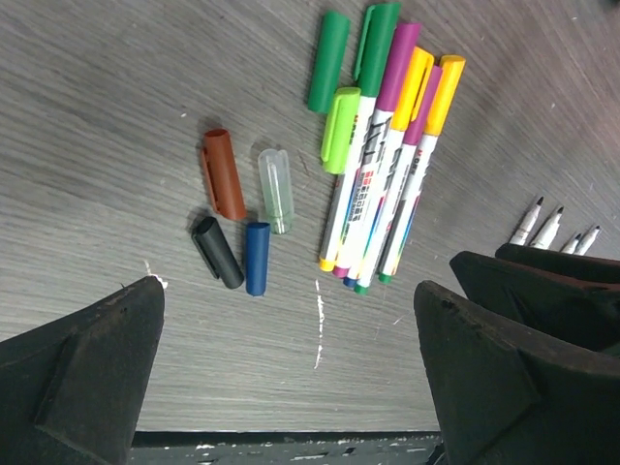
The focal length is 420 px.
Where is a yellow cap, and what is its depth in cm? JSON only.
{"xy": [452, 62], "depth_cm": 21.3}
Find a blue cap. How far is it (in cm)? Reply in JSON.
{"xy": [259, 230], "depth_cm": 20.4}
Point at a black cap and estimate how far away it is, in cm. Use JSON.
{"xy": [207, 234], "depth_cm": 19.4}
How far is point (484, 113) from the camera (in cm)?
25.8
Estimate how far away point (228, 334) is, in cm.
24.5
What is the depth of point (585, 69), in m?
0.283
